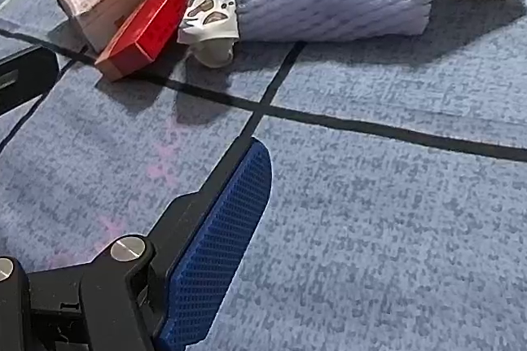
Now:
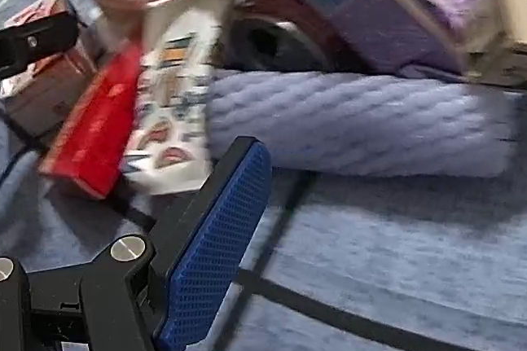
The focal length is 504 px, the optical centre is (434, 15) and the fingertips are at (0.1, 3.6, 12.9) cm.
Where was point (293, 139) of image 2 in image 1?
[293, 14]
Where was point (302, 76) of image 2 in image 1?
out of view
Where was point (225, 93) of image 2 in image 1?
out of view
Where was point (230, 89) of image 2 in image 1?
out of view
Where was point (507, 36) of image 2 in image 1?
out of view
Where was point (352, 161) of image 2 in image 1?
[328, 28]
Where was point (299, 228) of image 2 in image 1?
[294, 75]
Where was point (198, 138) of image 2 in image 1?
[232, 6]
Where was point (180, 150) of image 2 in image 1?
[220, 13]
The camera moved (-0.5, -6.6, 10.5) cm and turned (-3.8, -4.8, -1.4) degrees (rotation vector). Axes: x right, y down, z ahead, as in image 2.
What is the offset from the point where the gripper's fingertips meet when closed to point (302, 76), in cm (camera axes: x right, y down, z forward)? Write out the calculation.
Same point in image 1: out of view, so can't triangulate
Estimated depth: about 17.4 cm
Right of the camera = (x - centre x) * depth / focal length = (302 - 434) * 17.4 / 504 = -4.6 cm
Down from the camera = (y - centre y) * depth / focal length = (76 - 15) * 17.4 / 504 = 2.1 cm
Offset = (right, down, depth) - fingertips = (-4.6, 2.1, 17.4) - (0.1, 3.6, 12.9) = (-4.7, -1.5, 4.5) cm
If I closed now, would that point be between the fingertips? no
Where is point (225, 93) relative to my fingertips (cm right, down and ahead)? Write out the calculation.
Same point in image 1: out of view, so can't triangulate
Estimated depth: about 16.4 cm
Right of the camera: about -7.3 cm
Down from the camera: about 2.7 cm
Offset = (right, down, depth) - fingertips = (-7.3, 2.7, 16.4) - (0.1, 3.6, 12.9) = (-7.4, -0.9, 3.5) cm
If I closed now, would that point be between the fingertips? no
